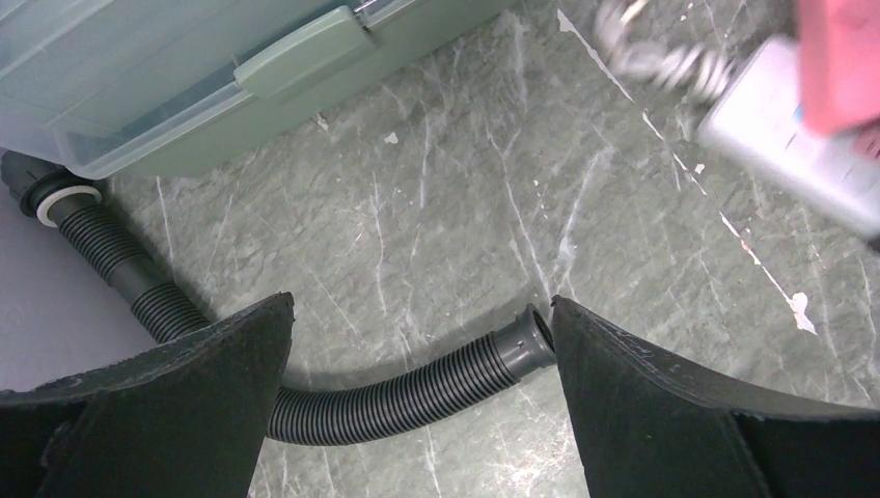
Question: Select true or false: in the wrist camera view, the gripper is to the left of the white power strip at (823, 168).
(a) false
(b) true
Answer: (b) true

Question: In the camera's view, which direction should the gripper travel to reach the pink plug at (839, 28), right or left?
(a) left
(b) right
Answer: (b) right

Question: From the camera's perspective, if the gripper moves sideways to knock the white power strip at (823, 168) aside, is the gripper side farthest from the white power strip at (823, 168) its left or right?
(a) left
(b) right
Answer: (a) left

